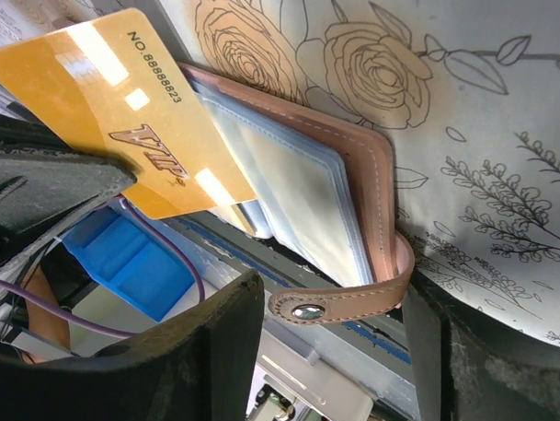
Compute the depth of the wallet located at column 361, row 146 in camera coordinates. Roughly is fine.
The depth is 4 inches.
Suppose you drive the end effector forward by 2 inches. Would you still come up short of the yellow-orange plastic credit card located at column 94, row 76? Reply YES or NO.
NO
